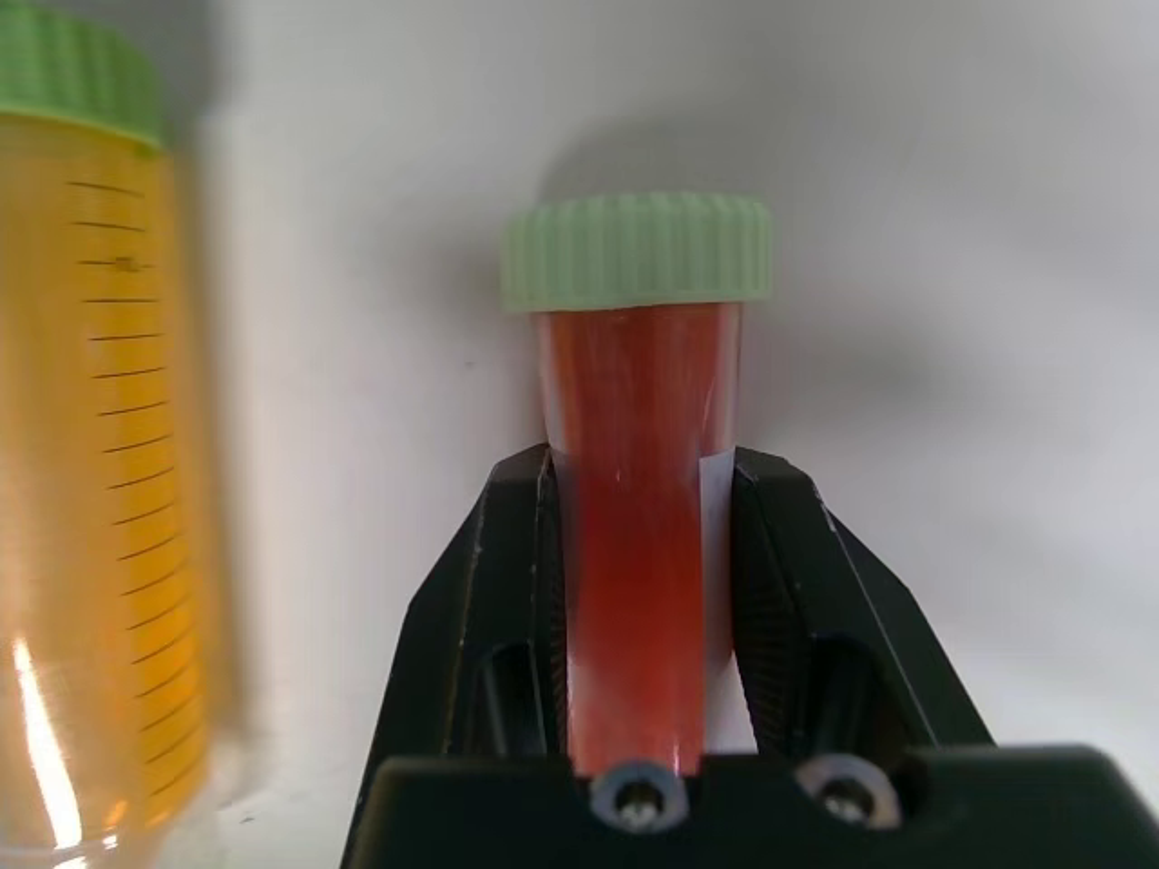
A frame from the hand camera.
Prompt: To touch the yellow test tube and then the green cap at (649, 248), should the gripper travel to the right or left?
(A) left (B) right
Response: B

Prompt: Suppose I mirror this picture across its vertical axis. Would the yellow test tube then appear on the left or right?
(A) left (B) right
Response: B

